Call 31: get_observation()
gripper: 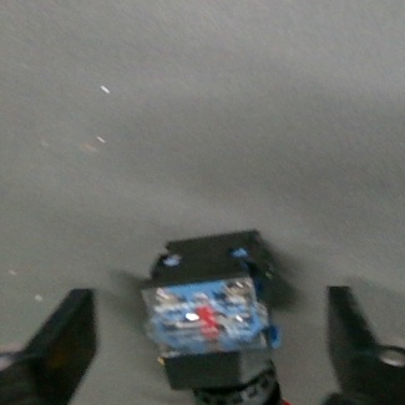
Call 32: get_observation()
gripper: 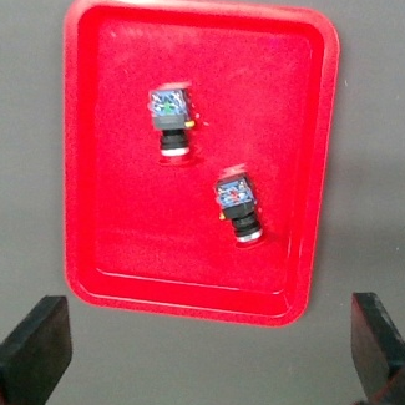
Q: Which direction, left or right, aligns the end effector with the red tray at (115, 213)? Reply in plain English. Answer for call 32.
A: Left for the red tray at (115, 213).
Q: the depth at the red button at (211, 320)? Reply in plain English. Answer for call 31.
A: Its depth is about 5.5 inches.
